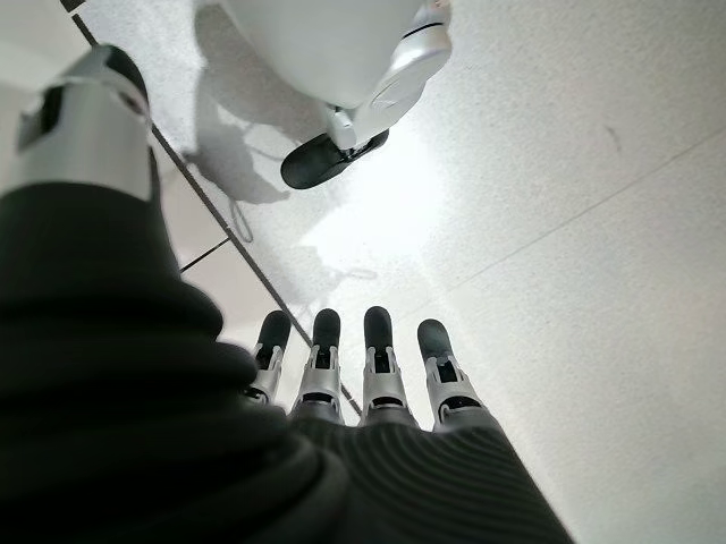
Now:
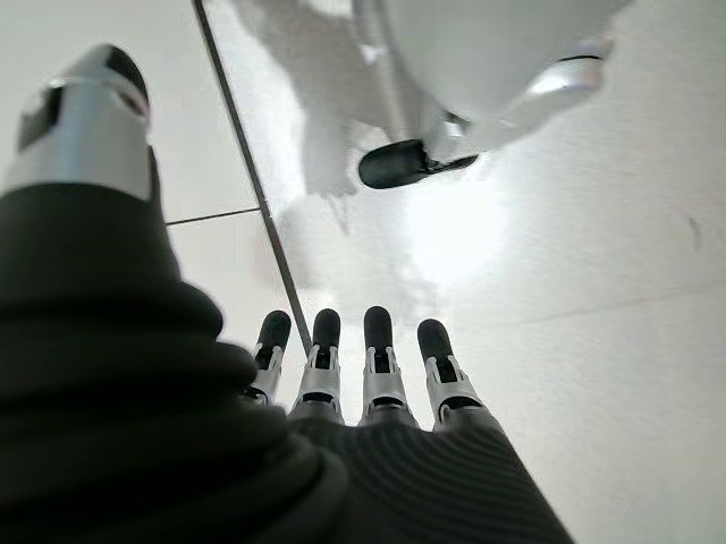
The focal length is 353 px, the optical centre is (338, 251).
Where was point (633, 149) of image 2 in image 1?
[546, 80]
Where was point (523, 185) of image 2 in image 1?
[464, 140]
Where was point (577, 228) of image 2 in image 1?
[520, 164]
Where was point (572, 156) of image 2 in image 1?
[498, 102]
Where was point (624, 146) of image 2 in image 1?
[539, 81]
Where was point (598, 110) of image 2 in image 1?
[508, 54]
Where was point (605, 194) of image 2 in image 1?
[534, 127]
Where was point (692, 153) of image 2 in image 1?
[595, 70]
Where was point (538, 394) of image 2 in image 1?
[529, 319]
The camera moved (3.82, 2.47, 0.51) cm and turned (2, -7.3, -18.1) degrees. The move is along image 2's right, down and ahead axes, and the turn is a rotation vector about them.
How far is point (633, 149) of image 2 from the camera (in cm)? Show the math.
Match in image 1: (546, 80)
Lens distortion: too large to triangulate
Depth ≈ 53.6 cm
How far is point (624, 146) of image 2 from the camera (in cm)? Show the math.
Match in image 1: (539, 81)
Lens distortion: too large to triangulate
Depth ≈ 53.8 cm
